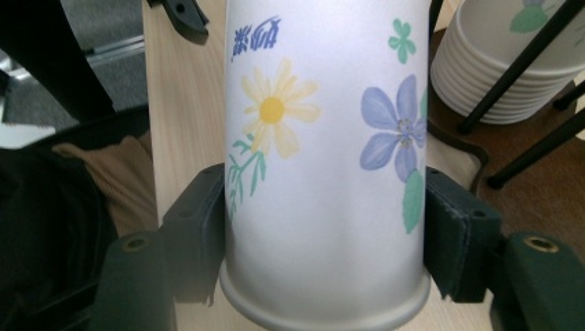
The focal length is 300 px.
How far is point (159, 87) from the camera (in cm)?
23.6
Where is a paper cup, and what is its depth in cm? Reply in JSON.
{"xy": [323, 272], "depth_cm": 5.5}
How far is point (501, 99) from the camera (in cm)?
16.7
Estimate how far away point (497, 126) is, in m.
0.186
